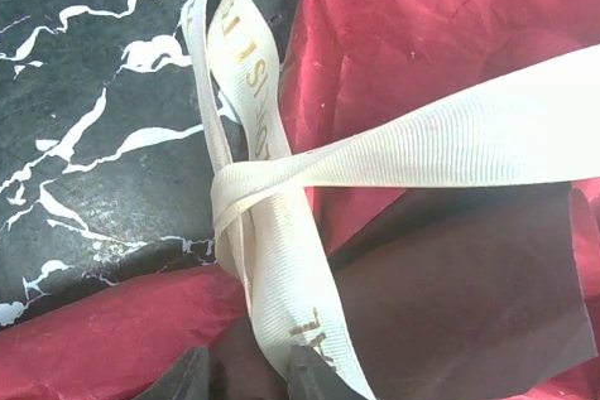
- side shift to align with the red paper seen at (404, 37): 5 centimetres right
